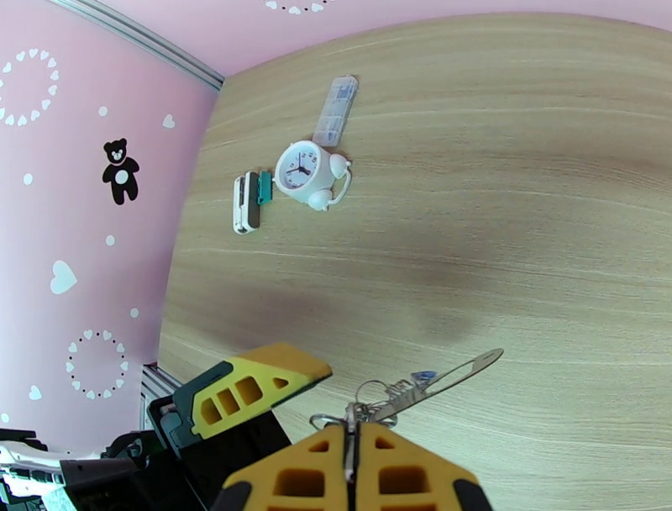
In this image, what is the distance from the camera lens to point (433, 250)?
1.349 ft

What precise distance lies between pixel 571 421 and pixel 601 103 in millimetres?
383

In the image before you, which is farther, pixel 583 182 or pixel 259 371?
pixel 583 182

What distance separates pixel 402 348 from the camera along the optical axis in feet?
1.339

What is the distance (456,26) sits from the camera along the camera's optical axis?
1.466 feet

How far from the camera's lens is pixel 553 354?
1.045 ft

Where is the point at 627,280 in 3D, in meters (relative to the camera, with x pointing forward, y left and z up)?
(0.285, -0.300, -0.017)

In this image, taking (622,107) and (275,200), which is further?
(275,200)

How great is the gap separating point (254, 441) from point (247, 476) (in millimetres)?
111

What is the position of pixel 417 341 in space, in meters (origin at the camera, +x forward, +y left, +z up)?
(0.400, -0.080, -0.089)

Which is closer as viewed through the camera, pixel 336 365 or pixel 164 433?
pixel 164 433

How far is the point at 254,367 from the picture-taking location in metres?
0.126

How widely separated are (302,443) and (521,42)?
547mm

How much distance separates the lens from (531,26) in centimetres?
38.0

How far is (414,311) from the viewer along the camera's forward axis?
0.410m

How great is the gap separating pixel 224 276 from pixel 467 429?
457mm

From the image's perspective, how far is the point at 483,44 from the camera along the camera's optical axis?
41.7 centimetres

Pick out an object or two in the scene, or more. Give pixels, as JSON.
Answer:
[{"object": "blue key", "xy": [422, 376]}]
